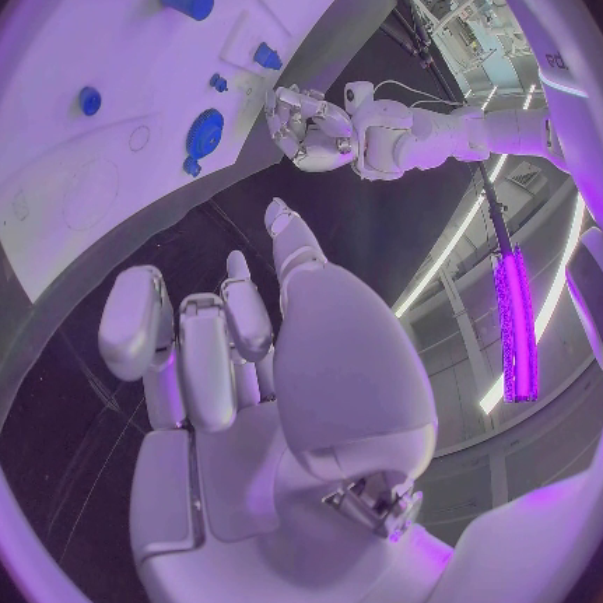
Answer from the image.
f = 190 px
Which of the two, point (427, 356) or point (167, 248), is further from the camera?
I'd go with point (427, 356).
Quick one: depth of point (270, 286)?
Close to 0.942 m.
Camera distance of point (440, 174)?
Its depth is about 0.814 m.
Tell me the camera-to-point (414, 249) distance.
The camera is 1.039 m from point (414, 249).
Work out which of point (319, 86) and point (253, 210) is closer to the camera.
Should be point (319, 86).
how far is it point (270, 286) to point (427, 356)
The distance is about 2.531 m.
